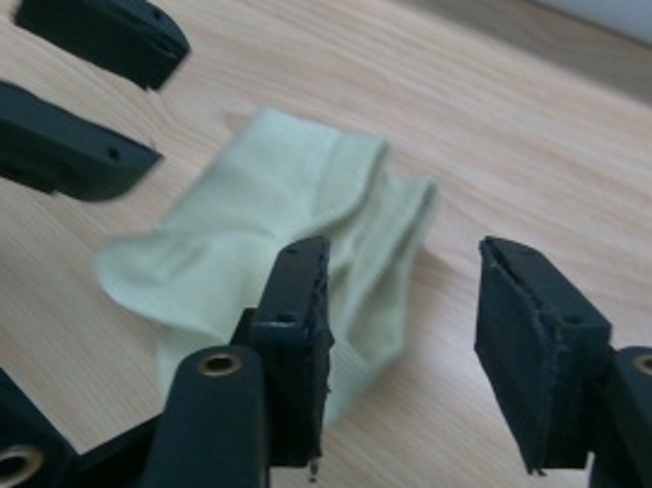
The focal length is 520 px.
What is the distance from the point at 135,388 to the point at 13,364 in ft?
0.173

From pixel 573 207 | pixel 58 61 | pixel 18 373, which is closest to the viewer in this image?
pixel 573 207

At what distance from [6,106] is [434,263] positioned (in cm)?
12.5

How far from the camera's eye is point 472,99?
198 millimetres

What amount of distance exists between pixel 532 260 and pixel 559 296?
13 mm

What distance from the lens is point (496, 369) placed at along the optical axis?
0.088 m

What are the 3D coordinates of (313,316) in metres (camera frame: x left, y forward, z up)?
(0.002, 0.072, -0.010)

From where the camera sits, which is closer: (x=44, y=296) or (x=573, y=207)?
(x=573, y=207)

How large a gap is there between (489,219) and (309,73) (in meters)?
0.102

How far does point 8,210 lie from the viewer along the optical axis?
9.13 inches

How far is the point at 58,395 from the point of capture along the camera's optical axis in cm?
18.8

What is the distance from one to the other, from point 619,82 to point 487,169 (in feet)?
0.197

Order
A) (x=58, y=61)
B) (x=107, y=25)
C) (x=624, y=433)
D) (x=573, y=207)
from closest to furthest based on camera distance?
(x=624, y=433) → (x=107, y=25) → (x=573, y=207) → (x=58, y=61)

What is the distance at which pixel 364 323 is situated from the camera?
0.165 m

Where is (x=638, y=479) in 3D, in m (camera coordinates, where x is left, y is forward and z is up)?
(-0.037, 0.059, -0.028)

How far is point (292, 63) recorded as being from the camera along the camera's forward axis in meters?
0.229

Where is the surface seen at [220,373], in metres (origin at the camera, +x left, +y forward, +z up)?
(0.013, 0.065, -0.016)

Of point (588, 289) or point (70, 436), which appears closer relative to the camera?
point (588, 289)

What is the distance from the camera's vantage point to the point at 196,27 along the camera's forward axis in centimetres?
25.4

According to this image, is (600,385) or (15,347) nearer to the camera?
(600,385)

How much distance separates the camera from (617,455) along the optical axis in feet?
0.208

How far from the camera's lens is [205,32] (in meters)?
0.251

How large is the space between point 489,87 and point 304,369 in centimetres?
16.5
